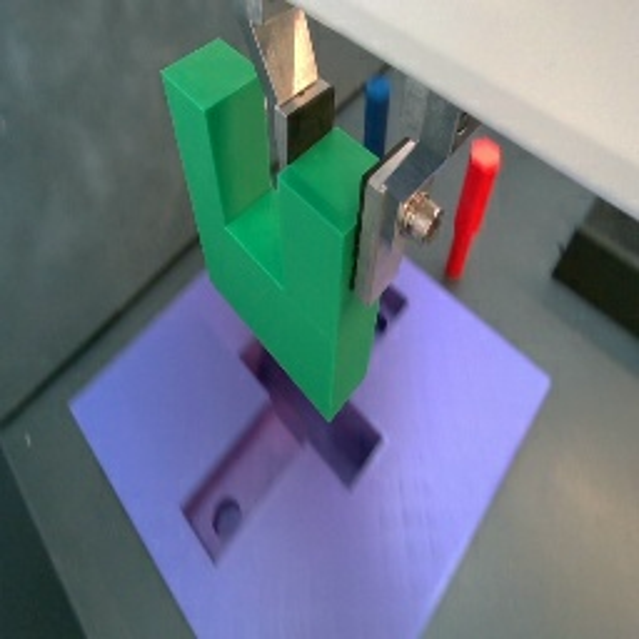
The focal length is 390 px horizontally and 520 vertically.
Checking pixel (126, 73) against pixel (532, 505), the one with less depth is pixel (532, 505).
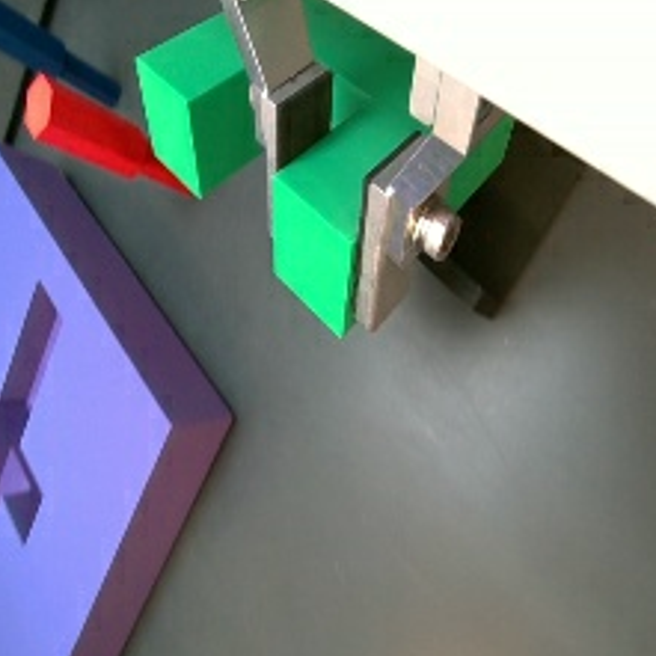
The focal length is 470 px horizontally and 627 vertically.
Checking pixel (458, 651) against pixel (310, 114), the one with less depth is pixel (310, 114).
